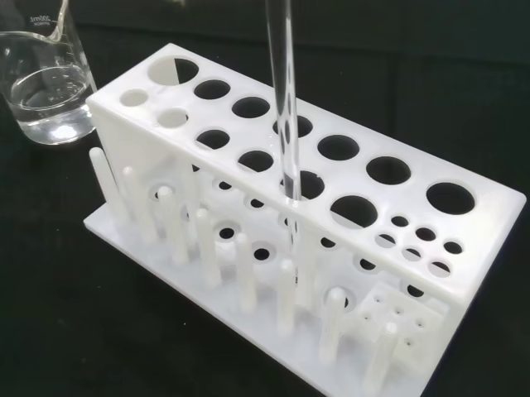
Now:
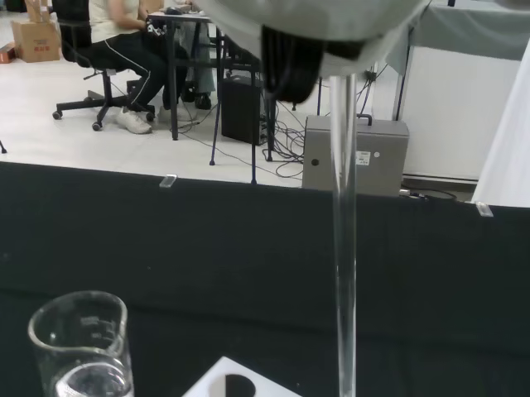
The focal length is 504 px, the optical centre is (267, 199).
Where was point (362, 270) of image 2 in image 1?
out of view
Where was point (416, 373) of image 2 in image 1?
[403, 84]
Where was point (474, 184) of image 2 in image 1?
out of view
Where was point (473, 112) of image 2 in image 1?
out of view
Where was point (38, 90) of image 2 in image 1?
out of view
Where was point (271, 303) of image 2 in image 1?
[256, 24]
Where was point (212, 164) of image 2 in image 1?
out of view
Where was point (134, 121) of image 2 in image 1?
out of view
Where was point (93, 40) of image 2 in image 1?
out of view
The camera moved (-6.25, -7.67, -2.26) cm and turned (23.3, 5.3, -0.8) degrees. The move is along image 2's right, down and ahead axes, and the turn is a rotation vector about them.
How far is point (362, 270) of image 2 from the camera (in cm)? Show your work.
Match in image 1: out of view, so can't triangulate
Depth ≈ 61.7 cm
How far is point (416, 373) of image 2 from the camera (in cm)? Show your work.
Match in image 1: (403, 84)
Lens distortion: small
With the camera's turn undone = (403, 84) rotated by (-23.3, -5.3, 0.8) degrees = (353, 294)
Shift in y = 294 - 373 = -79 px
Pixels from centre = 294 - 199 = 95 px
Depth = (focal length * move down - pixels from centre * move ahead) / shift = (504 * (-7.67) - 95 * (-2.26)) / (-79) = (-3865.68 - (-214.7)) / (-79) = -3650.98 / (-79) = 46.2 cm
